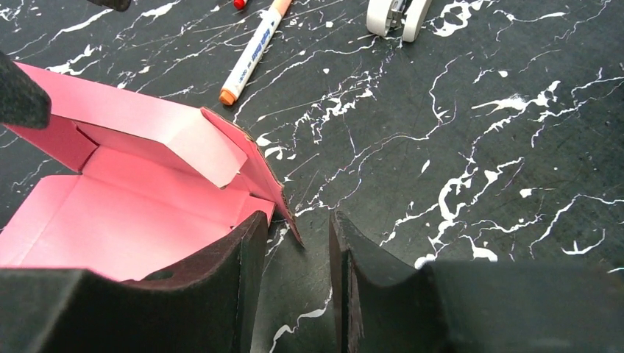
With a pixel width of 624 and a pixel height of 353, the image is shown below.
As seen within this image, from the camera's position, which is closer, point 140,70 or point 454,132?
point 454,132

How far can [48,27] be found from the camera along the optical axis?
28.7cm

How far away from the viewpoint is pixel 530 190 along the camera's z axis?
18.9 centimetres

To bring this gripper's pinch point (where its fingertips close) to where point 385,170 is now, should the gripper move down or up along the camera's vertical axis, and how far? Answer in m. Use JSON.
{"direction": "up", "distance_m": 0.024}

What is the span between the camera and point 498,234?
18.0cm

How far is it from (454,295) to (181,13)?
0.321m

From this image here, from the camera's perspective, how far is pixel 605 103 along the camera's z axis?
0.208 metres

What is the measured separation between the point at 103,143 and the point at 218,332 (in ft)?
0.664

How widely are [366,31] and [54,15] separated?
28.8cm

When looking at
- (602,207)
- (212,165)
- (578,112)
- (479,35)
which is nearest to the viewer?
(212,165)

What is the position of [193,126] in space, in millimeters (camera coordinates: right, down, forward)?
(-47, -21, 126)

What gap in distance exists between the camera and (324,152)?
8.32 inches

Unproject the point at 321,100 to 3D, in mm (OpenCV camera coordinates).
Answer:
(6, -57, 228)

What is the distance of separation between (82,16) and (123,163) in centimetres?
17.4

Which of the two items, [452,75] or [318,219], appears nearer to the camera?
[318,219]

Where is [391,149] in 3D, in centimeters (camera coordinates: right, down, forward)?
(5.1, -2.0, 20.8)

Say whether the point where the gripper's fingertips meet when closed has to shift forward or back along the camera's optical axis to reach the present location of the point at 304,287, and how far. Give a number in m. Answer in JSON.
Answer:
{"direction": "forward", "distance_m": 0.029}

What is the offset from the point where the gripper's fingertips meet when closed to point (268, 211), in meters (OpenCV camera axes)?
(-0.019, 0.002, 0.044)

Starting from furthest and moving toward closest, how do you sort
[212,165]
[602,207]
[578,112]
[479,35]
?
[479,35]
[578,112]
[602,207]
[212,165]

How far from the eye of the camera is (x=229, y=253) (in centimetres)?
9.0

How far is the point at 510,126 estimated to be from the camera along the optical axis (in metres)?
0.207

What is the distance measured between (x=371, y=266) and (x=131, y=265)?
0.170 meters

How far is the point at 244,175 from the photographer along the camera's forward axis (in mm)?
176

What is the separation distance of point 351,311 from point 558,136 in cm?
20.4

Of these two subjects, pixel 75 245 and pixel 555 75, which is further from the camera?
pixel 555 75

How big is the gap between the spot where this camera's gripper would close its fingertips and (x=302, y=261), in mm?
45

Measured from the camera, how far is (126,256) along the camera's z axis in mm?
194
